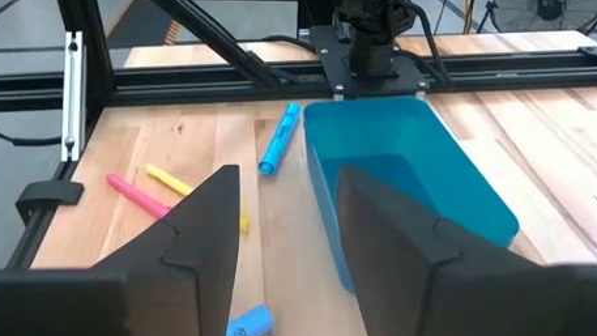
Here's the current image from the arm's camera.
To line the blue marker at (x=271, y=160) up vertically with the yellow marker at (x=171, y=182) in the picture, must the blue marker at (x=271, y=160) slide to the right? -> no
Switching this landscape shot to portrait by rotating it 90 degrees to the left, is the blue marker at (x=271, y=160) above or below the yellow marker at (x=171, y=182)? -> above
